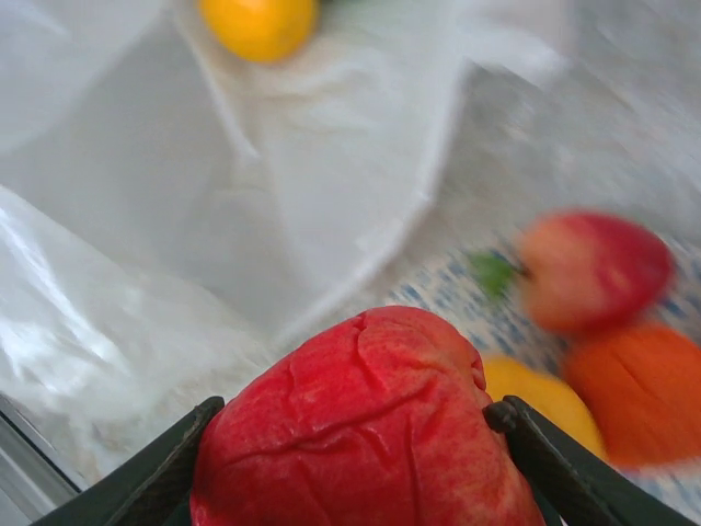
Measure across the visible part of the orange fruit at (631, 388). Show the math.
True span ≈ 5.5 cm
Endpoints: (631, 327), (631, 468)
Span in pixels = 468 - 327 = 141 px
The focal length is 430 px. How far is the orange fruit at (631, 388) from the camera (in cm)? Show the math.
Depth = focal length * true span / span in pixels = 430 * 5.5 / 141 = 16.8 cm
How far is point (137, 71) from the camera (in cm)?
35.6
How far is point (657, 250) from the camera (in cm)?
19.1
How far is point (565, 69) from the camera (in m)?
0.263
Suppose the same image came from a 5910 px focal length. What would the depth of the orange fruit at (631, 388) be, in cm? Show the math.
Depth = focal length * true span / span in pixels = 5910 * 5.5 / 141 = 230.5 cm
